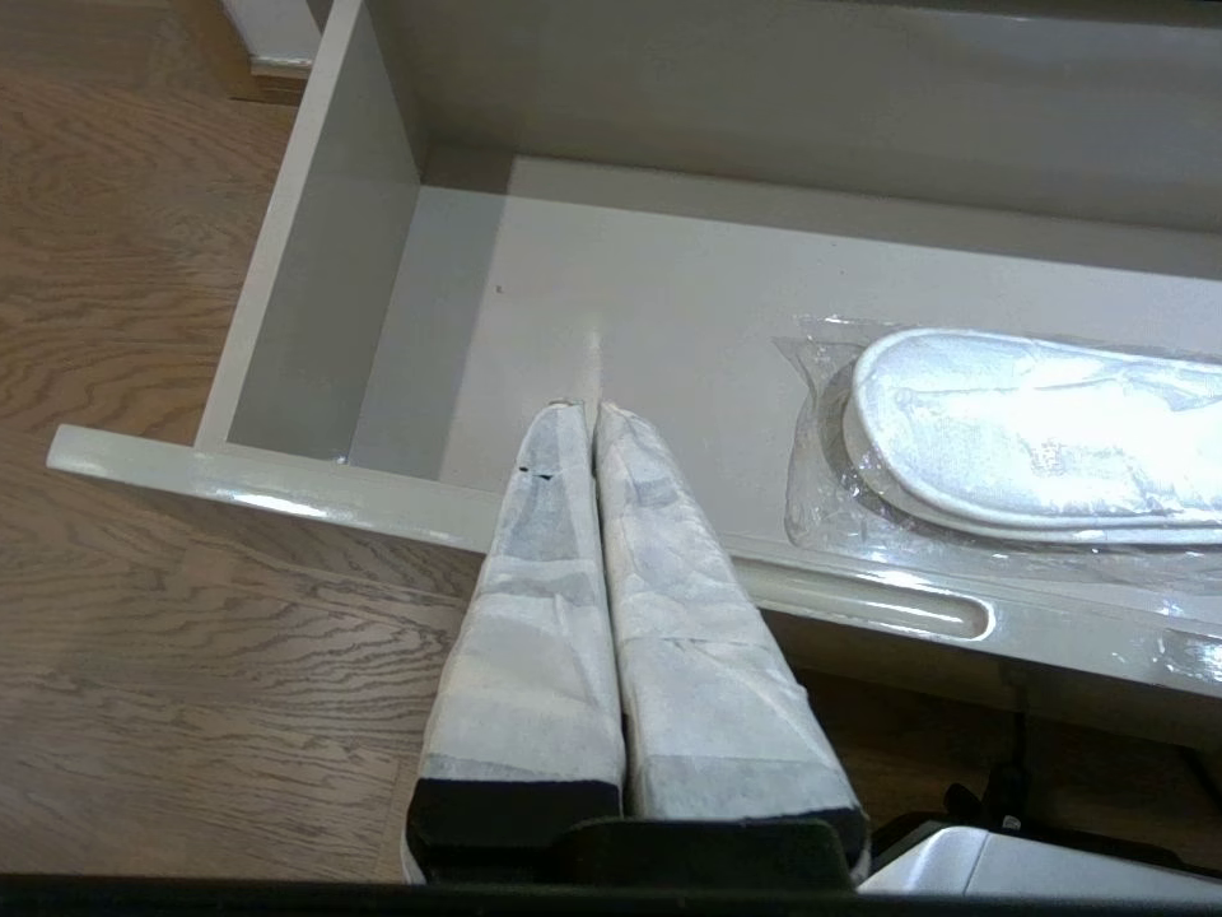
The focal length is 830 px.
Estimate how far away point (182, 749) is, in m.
0.890
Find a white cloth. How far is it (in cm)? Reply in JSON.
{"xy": [1035, 441], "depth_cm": 45.4}
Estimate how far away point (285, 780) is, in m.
0.867
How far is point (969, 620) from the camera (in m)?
0.323
